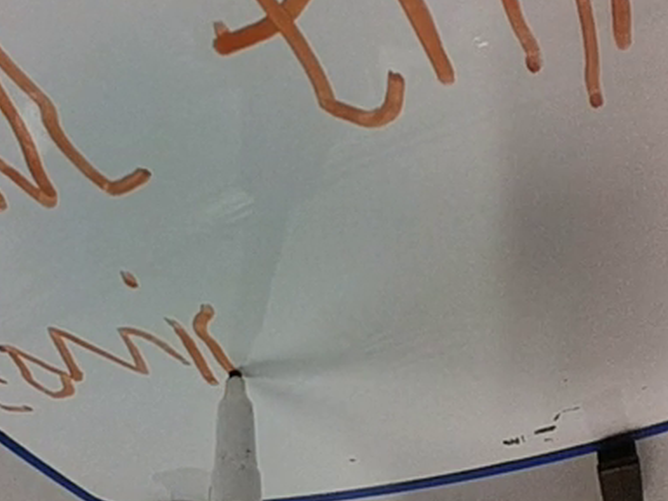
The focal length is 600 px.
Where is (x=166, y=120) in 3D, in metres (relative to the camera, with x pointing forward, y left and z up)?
(0.095, 0.028, 0.022)

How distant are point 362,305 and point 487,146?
0.046 metres

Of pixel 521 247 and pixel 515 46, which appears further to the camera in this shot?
pixel 521 247

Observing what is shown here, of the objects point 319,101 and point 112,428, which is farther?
point 112,428

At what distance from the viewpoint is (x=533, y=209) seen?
110 millimetres

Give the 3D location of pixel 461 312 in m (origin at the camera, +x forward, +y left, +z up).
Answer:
(0.131, -0.028, -0.013)

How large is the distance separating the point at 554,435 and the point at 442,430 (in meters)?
0.038

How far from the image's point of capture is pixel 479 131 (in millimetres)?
98

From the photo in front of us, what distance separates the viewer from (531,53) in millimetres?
88

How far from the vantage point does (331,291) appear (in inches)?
4.93

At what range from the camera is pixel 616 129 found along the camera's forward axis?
0.098m

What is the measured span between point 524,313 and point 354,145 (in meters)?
0.060

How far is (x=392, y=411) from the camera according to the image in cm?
16.0

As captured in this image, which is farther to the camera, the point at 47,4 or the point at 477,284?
the point at 477,284

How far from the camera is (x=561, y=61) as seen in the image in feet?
0.292

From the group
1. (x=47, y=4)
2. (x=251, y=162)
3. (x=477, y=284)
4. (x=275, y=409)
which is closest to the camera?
(x=47, y=4)

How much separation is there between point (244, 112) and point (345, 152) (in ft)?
0.060

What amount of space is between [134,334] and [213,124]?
0.063 meters

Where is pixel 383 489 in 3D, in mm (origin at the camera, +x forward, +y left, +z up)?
(196, -19, -82)

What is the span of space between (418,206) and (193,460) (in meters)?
0.120

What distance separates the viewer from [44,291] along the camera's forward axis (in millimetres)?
124

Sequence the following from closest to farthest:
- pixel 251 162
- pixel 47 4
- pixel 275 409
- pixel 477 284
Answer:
pixel 47 4 → pixel 251 162 → pixel 477 284 → pixel 275 409

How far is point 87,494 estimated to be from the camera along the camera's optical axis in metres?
0.209
